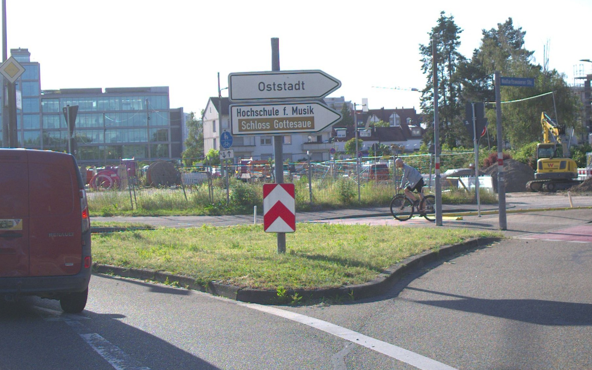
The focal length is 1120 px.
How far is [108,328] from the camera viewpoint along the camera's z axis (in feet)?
34.9

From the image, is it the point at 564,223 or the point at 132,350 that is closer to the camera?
the point at 132,350

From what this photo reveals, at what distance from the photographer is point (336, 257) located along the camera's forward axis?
15894mm

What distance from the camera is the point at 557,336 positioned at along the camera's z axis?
985 centimetres

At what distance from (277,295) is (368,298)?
3.48ft

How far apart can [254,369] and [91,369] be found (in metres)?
1.23

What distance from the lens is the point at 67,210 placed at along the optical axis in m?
11.1

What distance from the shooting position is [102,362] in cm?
869

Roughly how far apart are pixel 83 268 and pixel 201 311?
54.0 inches

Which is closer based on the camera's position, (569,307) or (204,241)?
(569,307)

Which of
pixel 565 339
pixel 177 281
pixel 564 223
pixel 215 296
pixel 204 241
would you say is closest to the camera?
pixel 565 339

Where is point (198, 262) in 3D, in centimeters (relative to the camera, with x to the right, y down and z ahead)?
(-142, 113, 1630)

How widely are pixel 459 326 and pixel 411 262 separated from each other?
5.14m

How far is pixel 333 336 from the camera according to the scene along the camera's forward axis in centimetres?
1000

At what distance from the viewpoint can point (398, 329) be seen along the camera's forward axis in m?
10.3

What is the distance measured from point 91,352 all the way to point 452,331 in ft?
10.7

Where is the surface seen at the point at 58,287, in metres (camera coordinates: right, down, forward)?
(-2.33, 1.01, 11.00)

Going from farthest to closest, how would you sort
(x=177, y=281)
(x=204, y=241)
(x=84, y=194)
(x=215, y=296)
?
(x=204, y=241)
(x=177, y=281)
(x=215, y=296)
(x=84, y=194)

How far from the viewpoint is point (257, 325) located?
416 inches

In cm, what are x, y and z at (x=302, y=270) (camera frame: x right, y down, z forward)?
(8, 107, 1397)

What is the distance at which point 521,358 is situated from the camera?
8670 millimetres

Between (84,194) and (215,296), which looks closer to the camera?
(84,194)

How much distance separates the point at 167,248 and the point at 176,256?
121 cm
